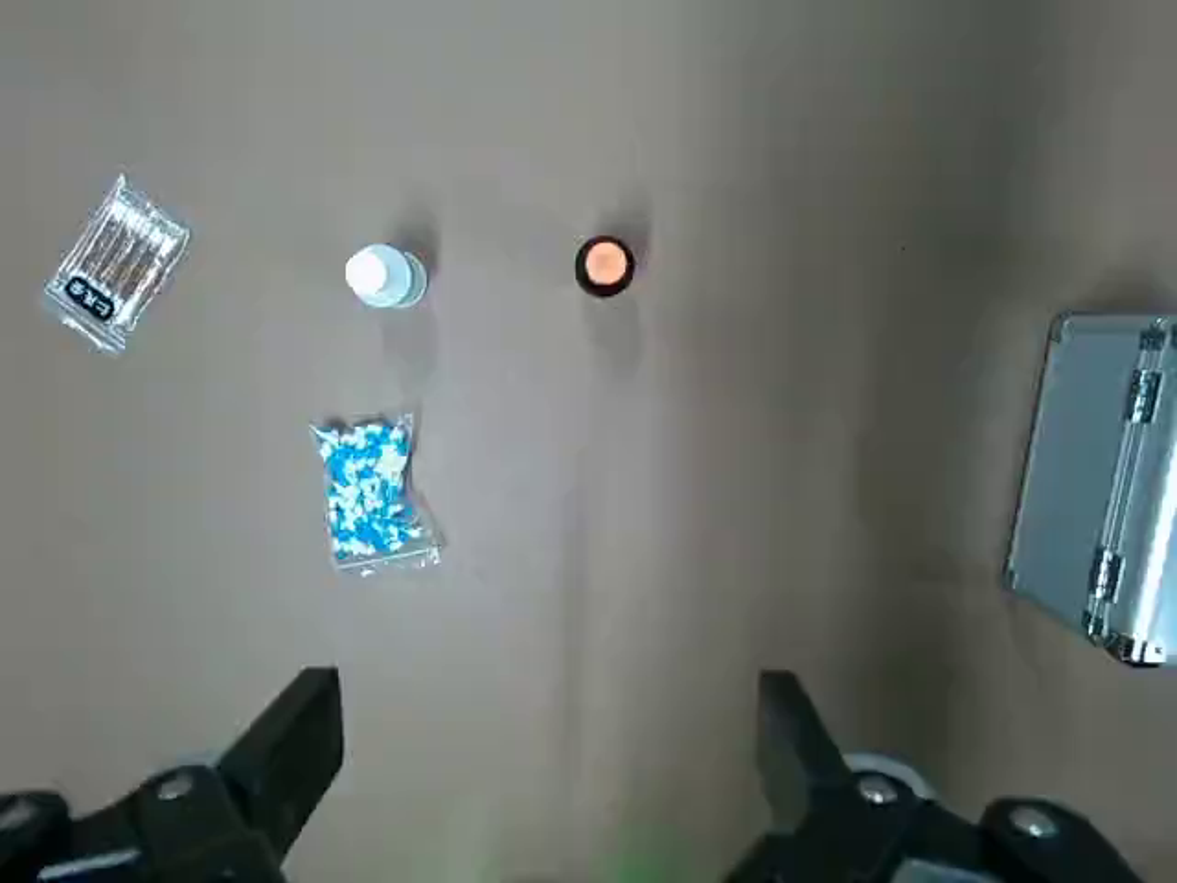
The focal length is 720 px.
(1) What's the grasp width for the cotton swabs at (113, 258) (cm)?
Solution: Roughly 7.7 centimetres
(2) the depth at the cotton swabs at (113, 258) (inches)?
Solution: Roughly 23.1 inches
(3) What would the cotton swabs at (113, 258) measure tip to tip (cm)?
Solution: Roughly 12.7 centimetres
